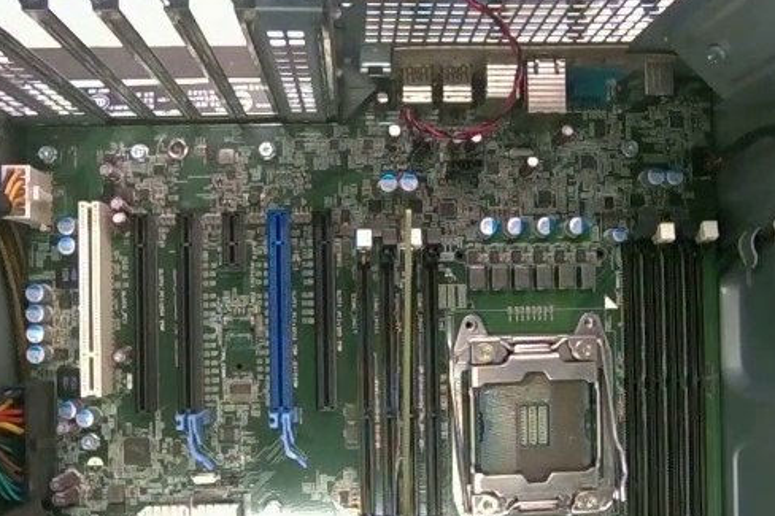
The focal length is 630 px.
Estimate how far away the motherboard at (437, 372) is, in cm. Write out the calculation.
True size ~ 30.5 cm
Opposite edges: (57, 385), (717, 363)
Size in the image = sqrt((717 - 57)**2 + (385 - 363)**2) = 660 px
Depth = focal length * true size / size in the image = 630 * 30.5 / 660 = 29.1 cm
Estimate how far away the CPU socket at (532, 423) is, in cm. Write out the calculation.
True size ~ 7.6 cm
Opposite edges: (453, 424), (615, 422)
Size in the image = sqrt((615 - 453)**2 + (424 - 422)**2) = 162 px
Depth = focal length * true size / size in the image = 630 * 7.6 / 162 = 29.6 cm
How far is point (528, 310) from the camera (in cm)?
29.2
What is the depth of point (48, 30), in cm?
19.5
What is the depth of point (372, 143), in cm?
29.1
